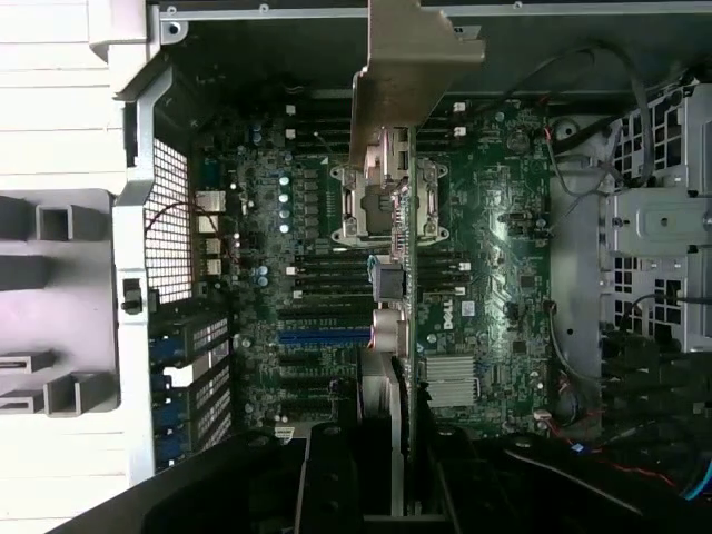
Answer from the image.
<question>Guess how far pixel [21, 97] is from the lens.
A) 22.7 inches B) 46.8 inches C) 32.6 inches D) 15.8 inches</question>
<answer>D)</answer>
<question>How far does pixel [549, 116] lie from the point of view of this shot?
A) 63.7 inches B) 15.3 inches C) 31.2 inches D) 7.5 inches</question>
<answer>B)</answer>
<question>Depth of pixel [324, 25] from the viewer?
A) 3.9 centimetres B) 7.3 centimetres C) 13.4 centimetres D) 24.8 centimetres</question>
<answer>D)</answer>
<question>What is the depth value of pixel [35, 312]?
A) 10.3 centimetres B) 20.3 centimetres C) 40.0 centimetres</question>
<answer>C)</answer>
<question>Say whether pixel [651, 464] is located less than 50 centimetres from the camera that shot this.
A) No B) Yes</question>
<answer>B)</answer>
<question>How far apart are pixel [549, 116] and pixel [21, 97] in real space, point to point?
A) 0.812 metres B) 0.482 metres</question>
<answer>B)</answer>
